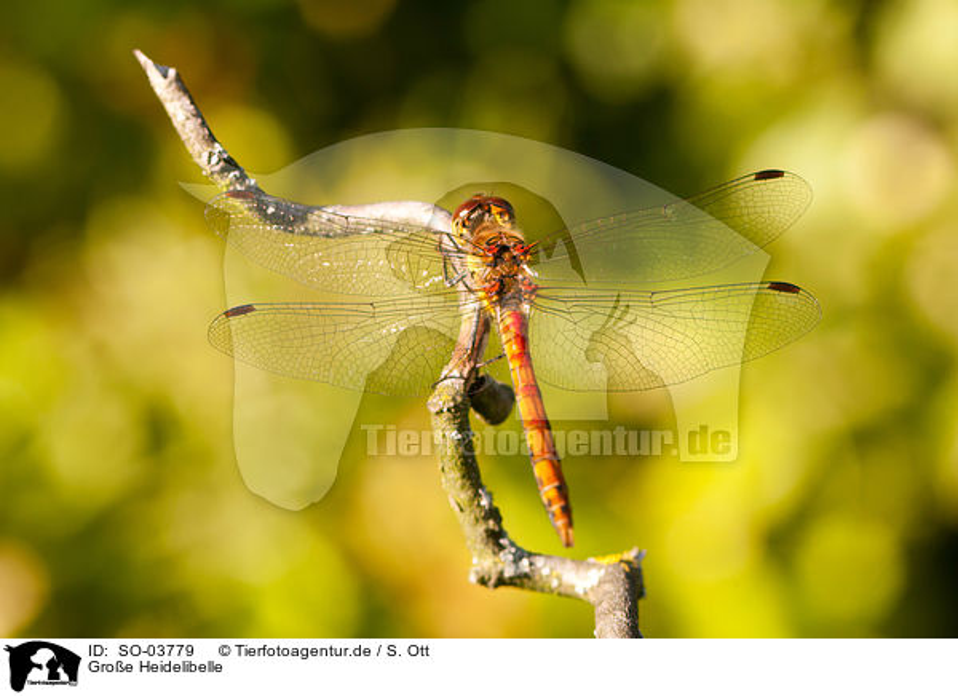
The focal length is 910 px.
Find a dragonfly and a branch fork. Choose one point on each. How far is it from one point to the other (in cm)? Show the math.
Dragonfly: pixel (518, 294), depth ≈ 9.4 cm
Branch fork: pixel (454, 428), depth ≈ 7.6 cm
Offset across the image ≈ 1.4 cm
Depth offset = 9.4 − 7.6 = 1.8 cm
Distance = √(offset across the image² + depth offset²) = √(1.4² + 1.8²) = 2.3 cm
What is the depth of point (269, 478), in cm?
11.4
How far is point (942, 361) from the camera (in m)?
0.111
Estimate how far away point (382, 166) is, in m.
0.117
